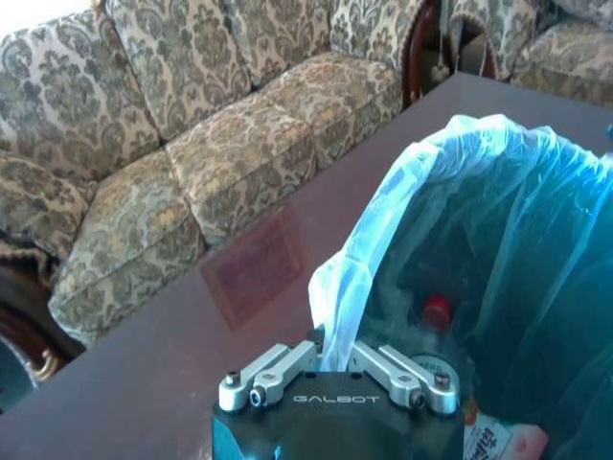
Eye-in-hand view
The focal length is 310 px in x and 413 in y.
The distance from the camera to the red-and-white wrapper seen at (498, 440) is 26.9 cm.
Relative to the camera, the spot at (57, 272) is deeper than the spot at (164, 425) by 50.1 cm.
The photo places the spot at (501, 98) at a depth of 101.4 cm.
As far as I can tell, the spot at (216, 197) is 120.2 cm from the camera.
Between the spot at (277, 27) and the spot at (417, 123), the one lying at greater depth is the spot at (277, 27).
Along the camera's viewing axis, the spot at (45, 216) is 111.0 cm out.
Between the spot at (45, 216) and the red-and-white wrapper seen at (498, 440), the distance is 141.3 cm.
